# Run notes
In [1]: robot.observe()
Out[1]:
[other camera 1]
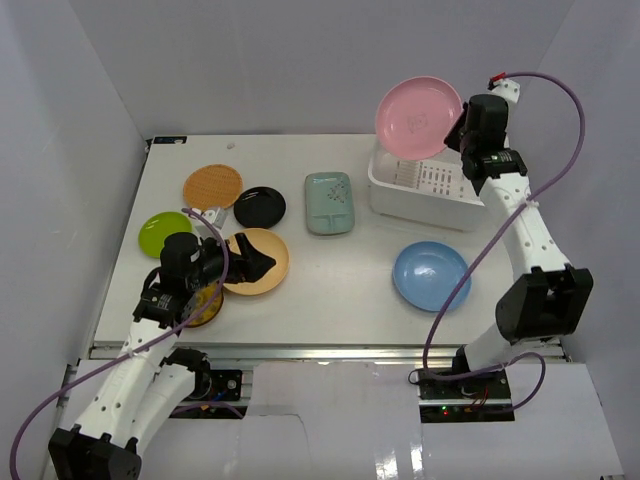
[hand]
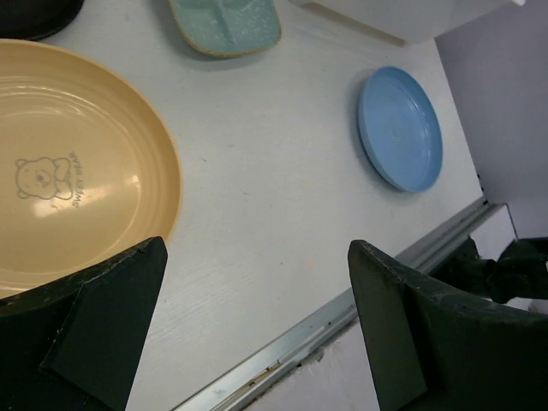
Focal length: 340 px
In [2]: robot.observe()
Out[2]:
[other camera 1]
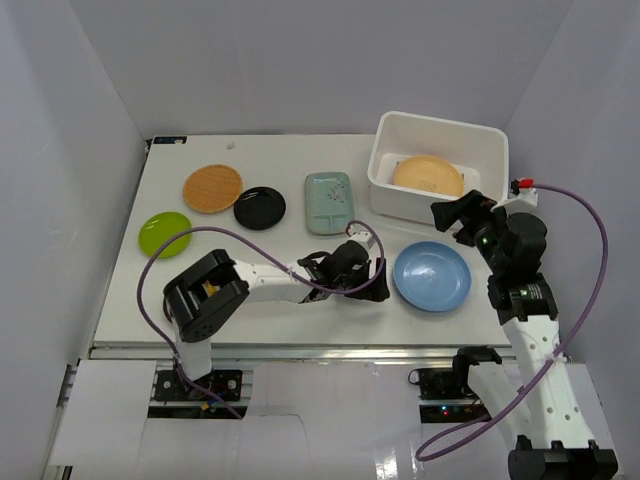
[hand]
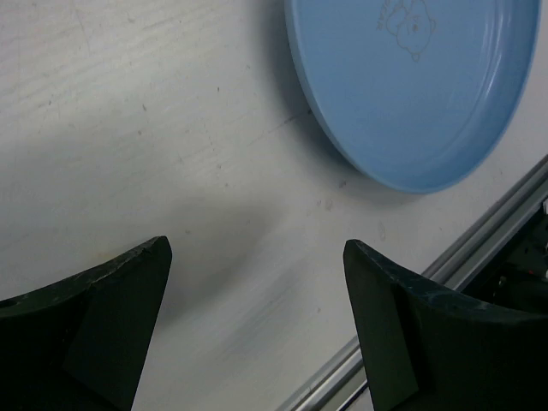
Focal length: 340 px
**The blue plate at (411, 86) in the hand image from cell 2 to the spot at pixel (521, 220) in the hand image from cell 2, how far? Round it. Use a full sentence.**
A straight line from the blue plate at (411, 86) in the hand image from cell 2 to the spot at pixel (521, 220) in the hand image from cell 2 would be 8 inches long.

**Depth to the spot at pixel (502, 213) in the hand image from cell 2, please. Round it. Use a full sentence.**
The spot at pixel (502, 213) in the hand image from cell 2 lies at roughly 12 inches from the camera.

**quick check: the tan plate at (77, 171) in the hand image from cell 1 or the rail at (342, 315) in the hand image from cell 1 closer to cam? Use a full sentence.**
Of the tan plate at (77, 171) in the hand image from cell 1 and the rail at (342, 315) in the hand image from cell 1, nearest the camera position is the tan plate.

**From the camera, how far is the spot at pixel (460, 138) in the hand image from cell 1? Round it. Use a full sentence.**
The camera sees the spot at pixel (460, 138) in the hand image from cell 1 at a depth of 26 inches.

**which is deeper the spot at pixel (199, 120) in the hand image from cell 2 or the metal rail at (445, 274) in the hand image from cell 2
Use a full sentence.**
Given the spot at pixel (199, 120) in the hand image from cell 2 and the metal rail at (445, 274) in the hand image from cell 2, the farther one from the lens is the metal rail at (445, 274) in the hand image from cell 2.

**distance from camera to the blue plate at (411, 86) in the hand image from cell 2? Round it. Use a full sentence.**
The blue plate at (411, 86) in the hand image from cell 2 appears at a camera distance of 8 inches.

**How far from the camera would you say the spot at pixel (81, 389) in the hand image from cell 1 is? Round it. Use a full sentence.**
The camera sees the spot at pixel (81, 389) in the hand image from cell 1 at a depth of 3 inches.

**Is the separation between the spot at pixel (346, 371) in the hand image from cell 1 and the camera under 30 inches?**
Yep

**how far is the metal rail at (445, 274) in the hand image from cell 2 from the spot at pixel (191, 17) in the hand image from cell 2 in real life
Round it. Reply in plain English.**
Straight-line distance, the spot at pixel (191, 17) in the hand image from cell 2 to the metal rail at (445, 274) in the hand image from cell 2: 10 inches.

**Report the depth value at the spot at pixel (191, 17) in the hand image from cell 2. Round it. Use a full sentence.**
The camera sees the spot at pixel (191, 17) in the hand image from cell 2 at a depth of 6 inches.

